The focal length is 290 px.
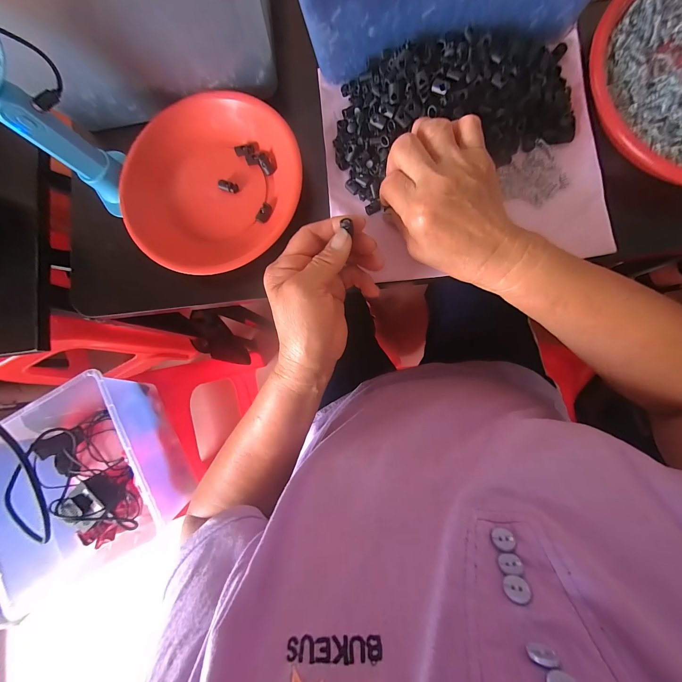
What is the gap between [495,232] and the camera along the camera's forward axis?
0.226 meters

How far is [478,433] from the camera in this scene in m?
0.228

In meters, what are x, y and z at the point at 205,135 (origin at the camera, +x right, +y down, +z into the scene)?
(-0.149, -0.226, 0.316)

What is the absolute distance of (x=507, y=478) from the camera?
0.630 ft

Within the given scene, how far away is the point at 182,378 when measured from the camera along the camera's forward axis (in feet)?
2.271

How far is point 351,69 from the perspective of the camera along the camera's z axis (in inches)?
11.64

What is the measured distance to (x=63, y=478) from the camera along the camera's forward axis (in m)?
0.617

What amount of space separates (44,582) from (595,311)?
0.927 m

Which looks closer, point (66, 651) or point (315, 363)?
point (315, 363)

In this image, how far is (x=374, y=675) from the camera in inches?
5.25

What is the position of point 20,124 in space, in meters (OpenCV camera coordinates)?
(-0.269, -0.181, 0.241)

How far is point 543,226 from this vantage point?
0.913 ft

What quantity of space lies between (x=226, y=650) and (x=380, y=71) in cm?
45.3

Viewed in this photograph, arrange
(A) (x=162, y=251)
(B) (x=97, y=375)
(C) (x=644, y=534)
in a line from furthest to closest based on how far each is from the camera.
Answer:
(B) (x=97, y=375) → (A) (x=162, y=251) → (C) (x=644, y=534)

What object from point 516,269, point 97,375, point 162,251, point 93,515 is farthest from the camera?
point 93,515

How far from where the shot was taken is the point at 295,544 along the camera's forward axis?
0.187 m

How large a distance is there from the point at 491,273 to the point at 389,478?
18.0 cm

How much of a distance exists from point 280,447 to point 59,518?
23.27 inches

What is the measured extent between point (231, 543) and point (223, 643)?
93 mm

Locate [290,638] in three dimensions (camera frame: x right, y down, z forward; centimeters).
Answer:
(-2.6, 15.2, 14.6)

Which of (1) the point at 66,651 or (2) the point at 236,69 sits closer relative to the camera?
(2) the point at 236,69

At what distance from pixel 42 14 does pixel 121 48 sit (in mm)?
51

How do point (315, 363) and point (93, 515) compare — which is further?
point (93, 515)
